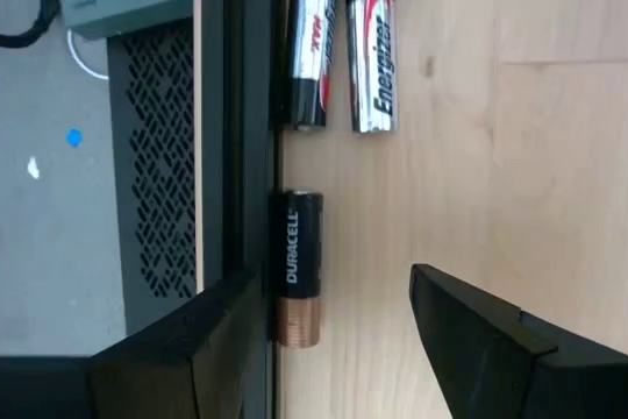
<question>Is the target, the copper-ended battery located at [297, 283], left or right of where the fingers are? Use a full sentence.</question>
<answer>From the hand's current position, the copper-ended battery located at [297, 283] is to the left.</answer>
<question>Give the depth of the copper-ended battery located at [297, 283] relative to the camera. Use a full sentence.</question>
<answer>In this image, the depth of the copper-ended battery located at [297, 283] is roughly 11.1 centimetres.</answer>
<question>In the wrist camera's image, what's the vertical gap between the copper-ended battery located at [297, 283] and the gripper's pointing direction? Use a full sentence.</question>
<answer>The up/down move of the end effector in its own frame that lines it up with the copper-ended battery located at [297, 283] is 0.2 centimetres down.</answer>
